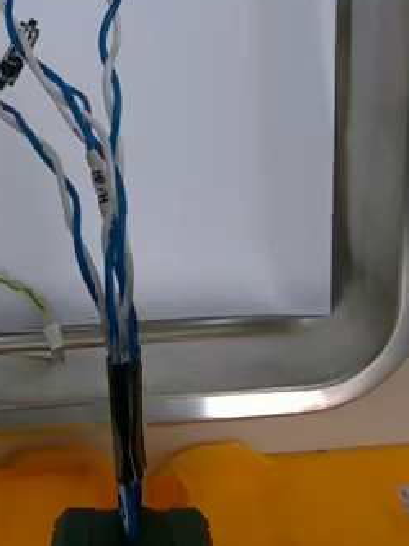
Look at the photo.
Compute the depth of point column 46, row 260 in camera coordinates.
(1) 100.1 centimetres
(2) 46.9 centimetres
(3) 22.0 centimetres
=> (3)
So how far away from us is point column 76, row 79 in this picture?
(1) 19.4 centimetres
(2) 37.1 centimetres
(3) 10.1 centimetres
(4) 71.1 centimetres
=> (1)
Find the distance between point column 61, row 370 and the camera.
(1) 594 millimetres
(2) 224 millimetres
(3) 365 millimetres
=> (2)
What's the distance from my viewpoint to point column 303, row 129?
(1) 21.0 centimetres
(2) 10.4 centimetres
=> (1)
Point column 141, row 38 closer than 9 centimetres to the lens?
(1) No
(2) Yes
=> (1)
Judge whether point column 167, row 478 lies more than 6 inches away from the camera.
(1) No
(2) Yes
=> (2)
